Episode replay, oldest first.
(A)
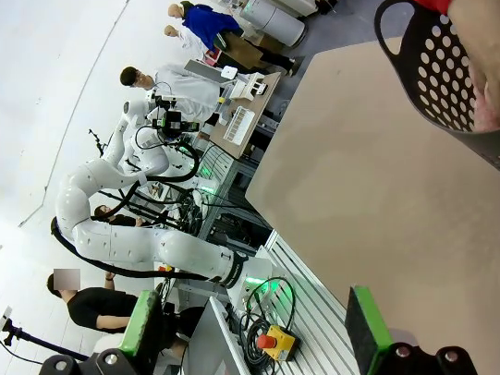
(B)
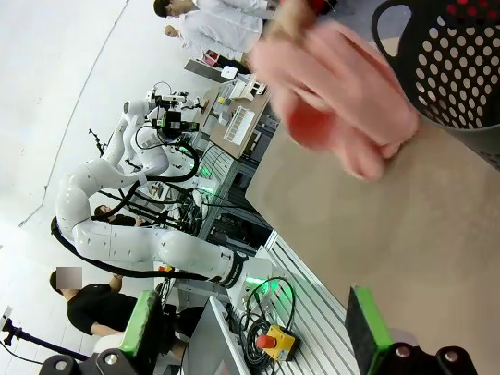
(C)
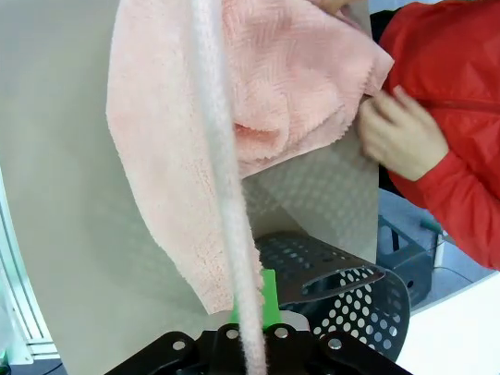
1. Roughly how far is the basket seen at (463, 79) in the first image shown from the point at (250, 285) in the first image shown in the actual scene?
2.9 feet.
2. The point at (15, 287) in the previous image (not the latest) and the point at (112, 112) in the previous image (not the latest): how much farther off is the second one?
3.9 feet.
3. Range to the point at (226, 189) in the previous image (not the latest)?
7.0 feet.
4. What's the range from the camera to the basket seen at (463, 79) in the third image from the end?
1.2 feet.
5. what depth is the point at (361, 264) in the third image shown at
1.1 feet.
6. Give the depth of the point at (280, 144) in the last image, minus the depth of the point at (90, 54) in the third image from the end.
-10.6 feet.
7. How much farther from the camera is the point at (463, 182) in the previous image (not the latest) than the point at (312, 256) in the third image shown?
0.2 feet.
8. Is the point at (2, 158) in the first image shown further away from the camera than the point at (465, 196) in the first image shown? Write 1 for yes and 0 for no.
1
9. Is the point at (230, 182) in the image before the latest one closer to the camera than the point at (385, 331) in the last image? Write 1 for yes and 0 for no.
0
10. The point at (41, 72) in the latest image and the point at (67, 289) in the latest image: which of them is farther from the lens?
The point at (67, 289) in the latest image.
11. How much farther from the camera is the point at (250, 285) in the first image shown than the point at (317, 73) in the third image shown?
2.0 feet.
